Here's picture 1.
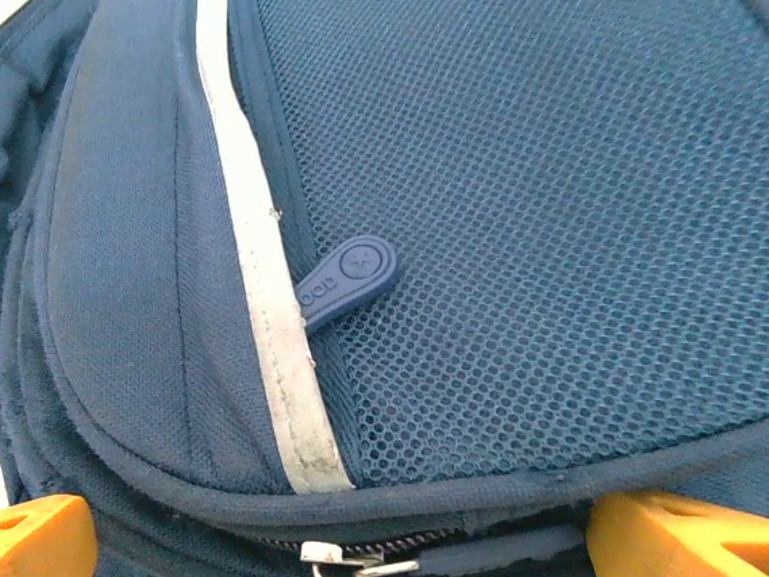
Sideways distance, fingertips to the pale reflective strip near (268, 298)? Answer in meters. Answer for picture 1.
Left by 0.013 meters.
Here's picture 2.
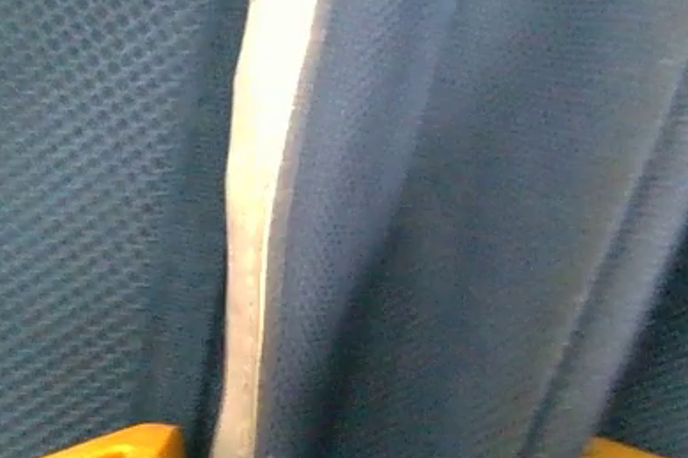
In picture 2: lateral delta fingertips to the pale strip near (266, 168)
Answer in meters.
Left by 0.007 meters.
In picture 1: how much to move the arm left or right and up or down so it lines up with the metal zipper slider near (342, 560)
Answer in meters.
Right by 0.001 meters / down by 0.004 meters.
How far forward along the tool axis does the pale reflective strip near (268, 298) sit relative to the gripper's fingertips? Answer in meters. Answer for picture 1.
Around 0.021 meters.
